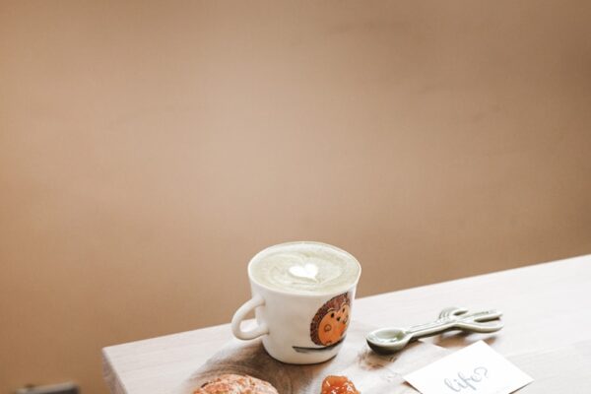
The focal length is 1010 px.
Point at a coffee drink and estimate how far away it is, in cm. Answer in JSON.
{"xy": [304, 268], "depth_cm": 85.0}
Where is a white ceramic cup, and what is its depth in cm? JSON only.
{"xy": [296, 316], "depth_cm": 80.6}
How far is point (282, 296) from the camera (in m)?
0.802
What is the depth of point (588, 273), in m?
0.984
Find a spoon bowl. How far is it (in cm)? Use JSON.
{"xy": [388, 340], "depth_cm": 85.1}
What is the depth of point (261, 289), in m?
0.812
